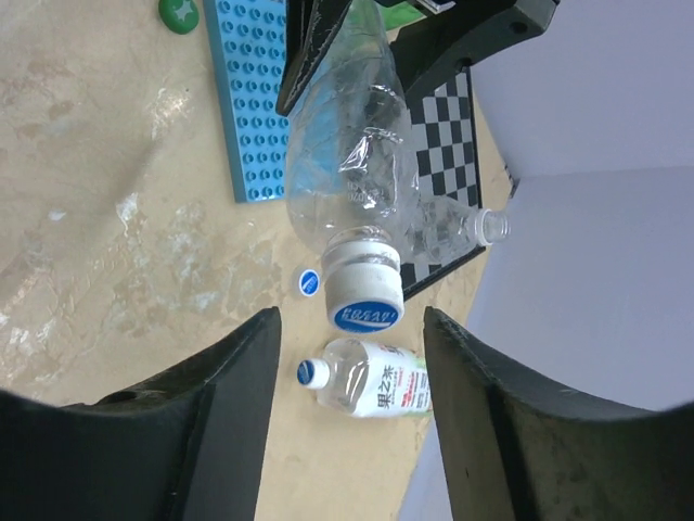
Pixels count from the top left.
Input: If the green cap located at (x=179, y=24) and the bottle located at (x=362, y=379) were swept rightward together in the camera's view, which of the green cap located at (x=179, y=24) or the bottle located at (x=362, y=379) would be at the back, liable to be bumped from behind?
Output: the green cap
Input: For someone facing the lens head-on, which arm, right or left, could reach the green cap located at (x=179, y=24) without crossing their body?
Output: right
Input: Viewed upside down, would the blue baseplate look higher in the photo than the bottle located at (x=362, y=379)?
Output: no
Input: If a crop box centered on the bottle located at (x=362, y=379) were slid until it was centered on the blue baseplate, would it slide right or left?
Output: left
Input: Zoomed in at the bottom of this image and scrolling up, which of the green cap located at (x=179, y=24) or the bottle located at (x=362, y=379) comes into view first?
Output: the bottle
